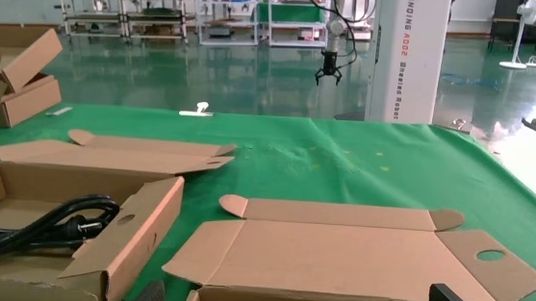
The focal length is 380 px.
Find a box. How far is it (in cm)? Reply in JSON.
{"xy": [318, 263], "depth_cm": 36.3}
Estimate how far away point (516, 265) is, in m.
0.36
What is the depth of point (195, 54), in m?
4.94
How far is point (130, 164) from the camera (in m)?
0.51
